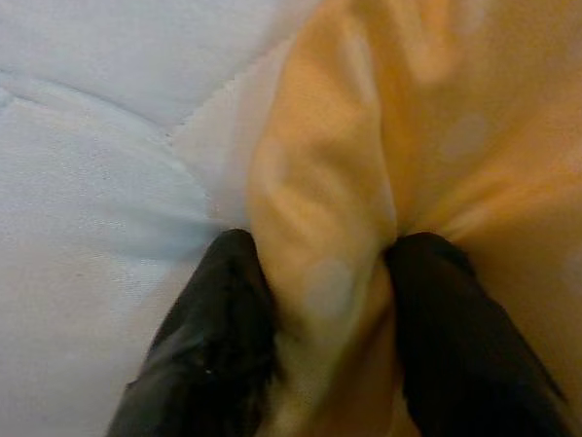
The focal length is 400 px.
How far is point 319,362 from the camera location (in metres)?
0.074

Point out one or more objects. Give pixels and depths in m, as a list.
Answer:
- blanket [326,180]: 0.073 m

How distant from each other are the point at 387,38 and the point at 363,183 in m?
0.027

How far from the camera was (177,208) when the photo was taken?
87 millimetres

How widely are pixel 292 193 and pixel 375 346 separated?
35 millimetres

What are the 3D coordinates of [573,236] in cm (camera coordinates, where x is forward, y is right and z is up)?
(7.5, 5.4, -0.3)

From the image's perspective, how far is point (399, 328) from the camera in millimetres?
78

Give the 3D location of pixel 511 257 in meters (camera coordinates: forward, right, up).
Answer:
(0.083, 0.046, -0.008)

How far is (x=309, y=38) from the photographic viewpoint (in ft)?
0.253

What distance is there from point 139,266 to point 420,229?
0.209ft

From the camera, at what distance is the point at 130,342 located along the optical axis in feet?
0.295

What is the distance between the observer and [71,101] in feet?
0.277

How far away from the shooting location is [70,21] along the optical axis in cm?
7.9

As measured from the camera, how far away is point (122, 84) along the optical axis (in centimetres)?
8.5

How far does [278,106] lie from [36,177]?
5.3cm
